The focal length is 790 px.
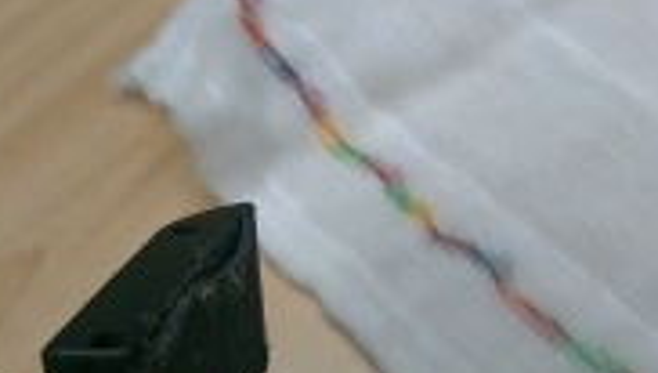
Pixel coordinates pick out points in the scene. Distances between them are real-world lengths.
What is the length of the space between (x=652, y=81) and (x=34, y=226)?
6.12 inches

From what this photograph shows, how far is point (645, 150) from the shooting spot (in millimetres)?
172

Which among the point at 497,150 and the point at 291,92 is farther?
the point at 291,92

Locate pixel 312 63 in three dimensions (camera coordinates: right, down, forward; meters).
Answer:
(-0.003, -0.032, 0.216)

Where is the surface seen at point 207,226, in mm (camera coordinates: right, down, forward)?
(-15, 5, 101)

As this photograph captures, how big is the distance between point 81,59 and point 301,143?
0.256ft

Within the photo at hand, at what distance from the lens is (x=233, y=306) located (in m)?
0.096

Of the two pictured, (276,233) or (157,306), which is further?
(276,233)

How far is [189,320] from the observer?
83 mm

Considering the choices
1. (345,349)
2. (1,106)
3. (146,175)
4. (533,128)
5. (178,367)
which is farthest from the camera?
(1,106)

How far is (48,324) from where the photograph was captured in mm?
188

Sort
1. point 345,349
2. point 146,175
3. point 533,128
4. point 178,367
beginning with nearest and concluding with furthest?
point 178,367
point 345,349
point 533,128
point 146,175

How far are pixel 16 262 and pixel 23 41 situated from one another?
7.9 cm

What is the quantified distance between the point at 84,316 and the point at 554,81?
0.141 meters

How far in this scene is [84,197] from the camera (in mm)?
208

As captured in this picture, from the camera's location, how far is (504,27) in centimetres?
20.6

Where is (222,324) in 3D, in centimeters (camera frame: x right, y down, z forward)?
(-1.2, 1.6, 9.2)

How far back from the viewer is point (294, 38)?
8.78 inches

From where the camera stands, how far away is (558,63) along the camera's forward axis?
0.635ft

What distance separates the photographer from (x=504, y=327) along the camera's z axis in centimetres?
15.6

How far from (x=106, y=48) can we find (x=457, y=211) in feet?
0.392

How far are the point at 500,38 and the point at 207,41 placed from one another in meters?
0.082

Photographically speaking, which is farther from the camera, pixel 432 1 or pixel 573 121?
pixel 432 1
